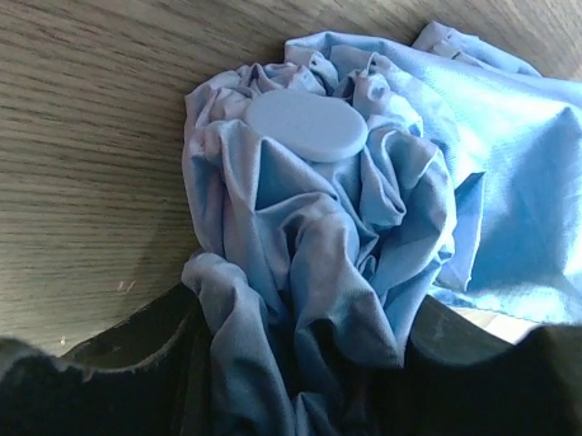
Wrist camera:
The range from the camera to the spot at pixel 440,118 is 115 millimetres.
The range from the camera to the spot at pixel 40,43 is 80 millimetres.
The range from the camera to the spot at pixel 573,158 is 132 millimetres.
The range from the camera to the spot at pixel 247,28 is 101 millimetres.
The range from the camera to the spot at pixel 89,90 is 91 millimetres.
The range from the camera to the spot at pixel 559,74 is 217 millimetres.
